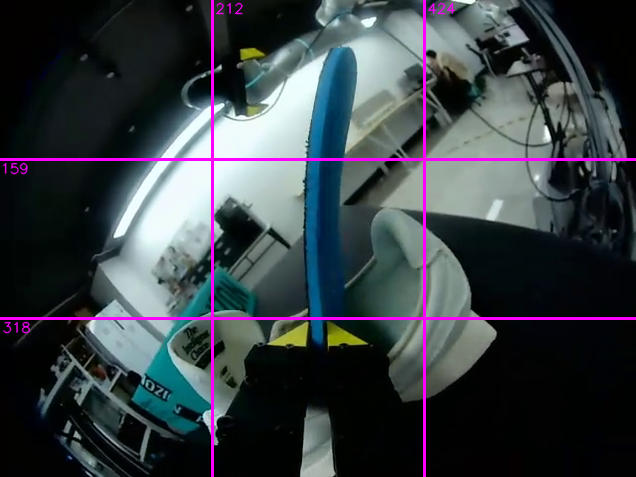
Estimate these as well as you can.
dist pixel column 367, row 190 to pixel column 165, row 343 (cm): 324
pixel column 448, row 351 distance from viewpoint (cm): 11
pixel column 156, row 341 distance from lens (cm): 224
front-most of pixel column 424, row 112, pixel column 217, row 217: pixel column 217, row 217
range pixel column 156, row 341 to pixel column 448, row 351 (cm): 363
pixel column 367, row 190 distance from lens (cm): 314
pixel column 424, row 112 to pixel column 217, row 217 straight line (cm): 384
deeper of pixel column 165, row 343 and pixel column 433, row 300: pixel column 165, row 343
